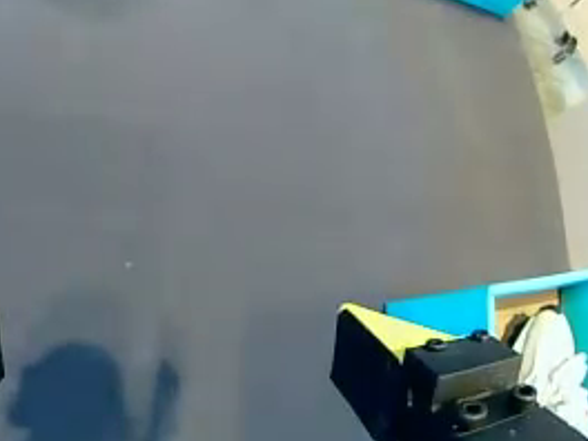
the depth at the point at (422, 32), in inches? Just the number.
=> 22.1
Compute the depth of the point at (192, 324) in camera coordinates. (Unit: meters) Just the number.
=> 0.379
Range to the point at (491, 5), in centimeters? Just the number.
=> 62.2
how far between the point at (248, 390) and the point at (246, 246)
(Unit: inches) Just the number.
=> 5.0
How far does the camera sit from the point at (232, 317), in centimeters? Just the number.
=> 39.4
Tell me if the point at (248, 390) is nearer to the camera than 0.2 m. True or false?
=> False.
